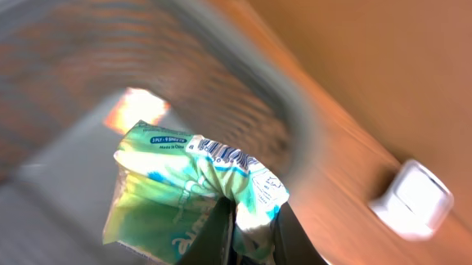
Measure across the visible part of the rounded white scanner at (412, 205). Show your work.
True span: about 14.2 cm
Edges: (392, 229), (436, 178)
Span in pixels = sqrt((436 - 392)^2 + (229 - 178)^2) = 67 px
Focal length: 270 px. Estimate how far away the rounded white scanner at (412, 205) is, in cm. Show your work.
Distance = focal length * true span / span in pixels = 270 * 14.2 / 67 = 57.2 cm
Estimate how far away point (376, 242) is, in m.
0.560
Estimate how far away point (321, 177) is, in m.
0.568
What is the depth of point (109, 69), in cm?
37.7
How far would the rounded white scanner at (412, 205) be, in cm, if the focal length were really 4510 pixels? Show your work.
Distance = focal length * true span / span in pixels = 4510 * 14.2 / 67 = 955.9 cm
